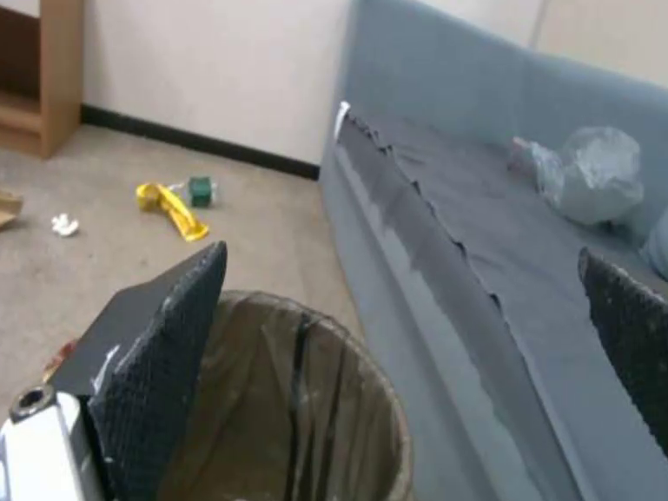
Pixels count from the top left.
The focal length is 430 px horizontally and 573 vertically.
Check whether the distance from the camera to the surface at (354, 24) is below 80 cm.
No.

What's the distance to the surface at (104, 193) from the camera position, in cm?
111.6

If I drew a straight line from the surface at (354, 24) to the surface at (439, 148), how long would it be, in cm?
45.1

